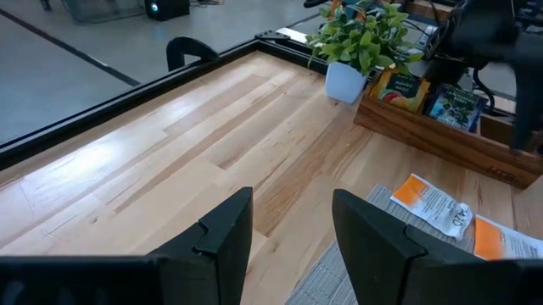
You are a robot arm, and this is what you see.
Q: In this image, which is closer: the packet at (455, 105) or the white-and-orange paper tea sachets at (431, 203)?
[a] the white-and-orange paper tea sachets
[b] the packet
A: a
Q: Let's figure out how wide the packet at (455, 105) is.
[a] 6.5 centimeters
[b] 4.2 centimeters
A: a
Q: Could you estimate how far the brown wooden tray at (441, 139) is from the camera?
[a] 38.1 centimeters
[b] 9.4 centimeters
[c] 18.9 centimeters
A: a
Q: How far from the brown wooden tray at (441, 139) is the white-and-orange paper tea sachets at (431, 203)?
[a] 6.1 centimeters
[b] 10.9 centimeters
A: b
